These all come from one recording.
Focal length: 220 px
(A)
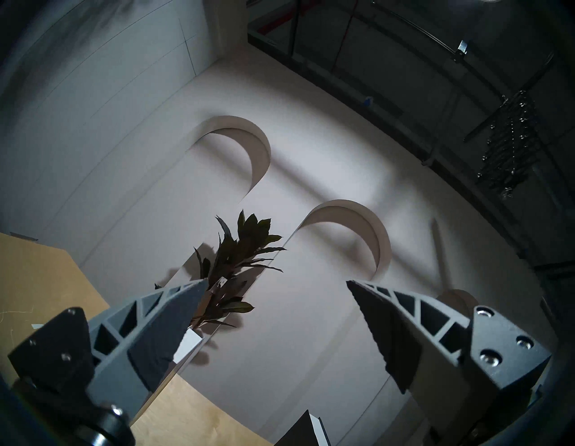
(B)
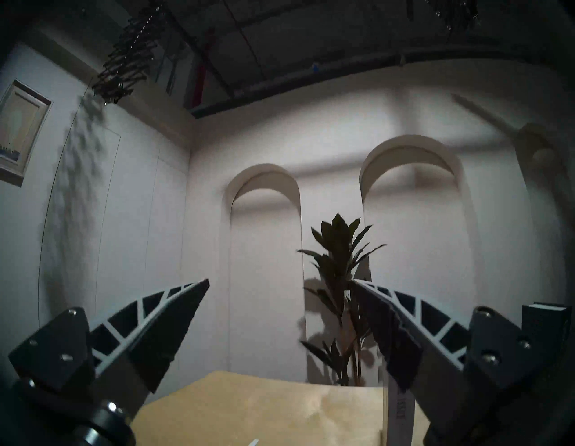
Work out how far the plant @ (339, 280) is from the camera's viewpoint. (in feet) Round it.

Approximately 4ft.

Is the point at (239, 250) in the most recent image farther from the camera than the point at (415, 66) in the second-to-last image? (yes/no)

No.

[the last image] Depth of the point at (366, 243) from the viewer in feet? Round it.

Approximately 5ft.

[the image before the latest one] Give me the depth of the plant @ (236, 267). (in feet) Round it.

Approximately 5ft.

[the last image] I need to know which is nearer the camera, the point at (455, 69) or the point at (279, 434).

The point at (279, 434).

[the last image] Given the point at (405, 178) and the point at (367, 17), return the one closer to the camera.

The point at (405, 178).

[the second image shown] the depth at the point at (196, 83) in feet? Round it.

Approximately 11ft.

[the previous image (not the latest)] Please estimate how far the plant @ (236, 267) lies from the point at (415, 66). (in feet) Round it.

Approximately 12ft.

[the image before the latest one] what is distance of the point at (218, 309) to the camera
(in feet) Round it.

Approximately 5ft.

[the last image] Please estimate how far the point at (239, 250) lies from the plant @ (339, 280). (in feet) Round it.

Approximately 4ft.

